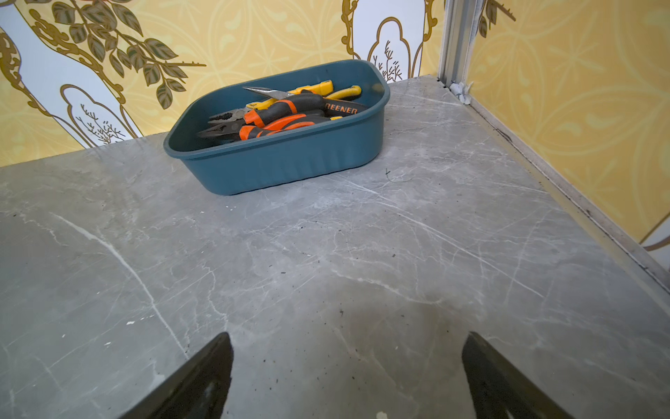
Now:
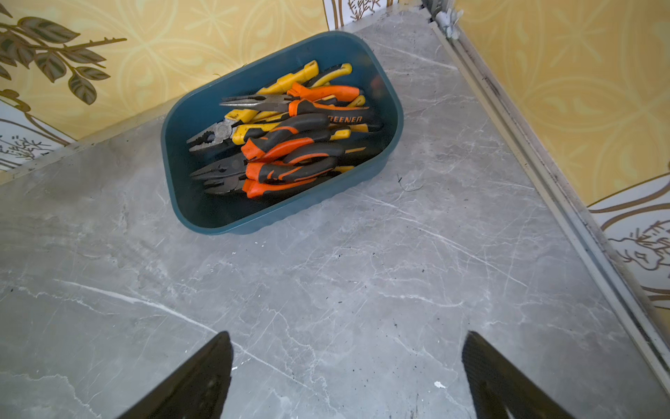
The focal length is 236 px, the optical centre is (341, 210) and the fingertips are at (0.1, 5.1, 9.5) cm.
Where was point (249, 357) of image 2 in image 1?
[153, 313]
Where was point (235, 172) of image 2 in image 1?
[231, 132]
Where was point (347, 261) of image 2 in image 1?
[308, 234]
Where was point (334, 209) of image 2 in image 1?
[313, 189]
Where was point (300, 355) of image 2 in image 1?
[209, 324]
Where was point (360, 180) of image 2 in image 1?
[344, 159]
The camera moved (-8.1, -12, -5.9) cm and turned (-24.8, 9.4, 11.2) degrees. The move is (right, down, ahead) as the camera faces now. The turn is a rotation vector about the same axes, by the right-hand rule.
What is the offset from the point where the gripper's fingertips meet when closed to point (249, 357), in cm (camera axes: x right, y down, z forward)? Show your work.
Same point in image 1: (153, 313)
Lens distortion: small
With the camera's turn undone = (153, 313) rotated by (24.8, -9.4, -11.2) degrees = (126, 250)
Parallax in x = 126 - 249 = -123 px
Pixels from centre = 126 - 341 = -215 px
Depth = (focal length * move right - pixels from centre * move ahead) / parallax = (236 * (-8.1) - (-215) * (-5.9)) / (-123) = (-1911.6 - 1268.5) / (-123) = -3180.1 / (-123) = 25.9 cm
Right of the camera ~ -10.1 cm
Down from the camera ~ 15.1 cm
Offset = (right, down, depth) - fingertips = (-10.1, 15.1, 25.9) - (0.1, 5.1, 9.5) = (-10.2, 10.0, 16.4) cm
Would closing now pinch that exact spot? no
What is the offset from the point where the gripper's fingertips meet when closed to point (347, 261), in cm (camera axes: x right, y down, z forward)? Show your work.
Same point in image 1: (308, 234)
Lens distortion: small
With the camera's turn undone = (308, 234) rotated by (24.8, -9.4, -11.2) degrees = (260, 139)
Parallax in y = 139 - 261 = -122 px
Pixels from centre = 139 - 210 = -71 px
Depth = (focal length * move down - pixels from centre * move ahead) / parallax = (236 * (-12) - (-71) * (-5.9)) / (-122) = (-2832 - 418.9) / (-122) = -3250.9 / (-122) = 26.6 cm
Right of the camera ~ 0.7 cm
Down from the camera ~ 5.4 cm
Offset = (right, down, depth) - fingertips = (0.7, 5.4, 26.6) - (0.1, 5.1, 9.5) = (0.6, 0.3, 17.1) cm
Would closing now pinch that exact spot? no
